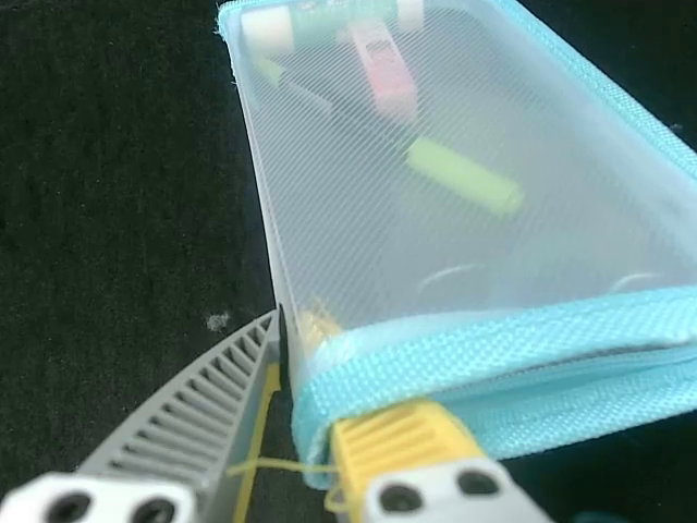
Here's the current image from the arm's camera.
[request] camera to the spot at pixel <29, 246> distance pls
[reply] ~23.6 centimeters.
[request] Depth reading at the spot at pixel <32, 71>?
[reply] ~24.4 centimeters.
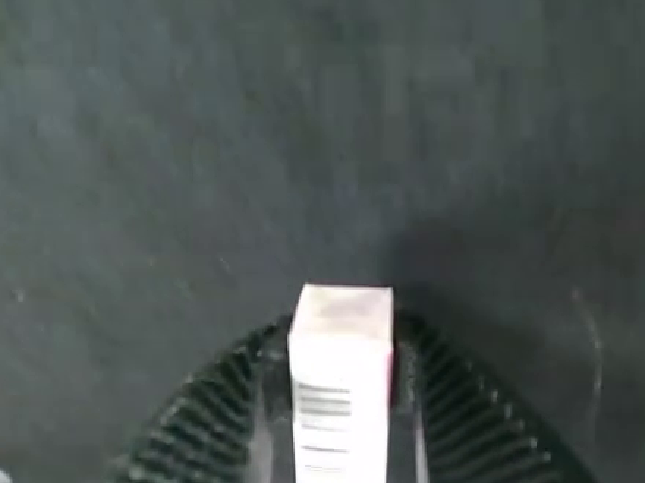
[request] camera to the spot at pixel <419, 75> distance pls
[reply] ~10.4 centimeters.
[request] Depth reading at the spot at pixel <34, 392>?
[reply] ~18.9 centimeters.
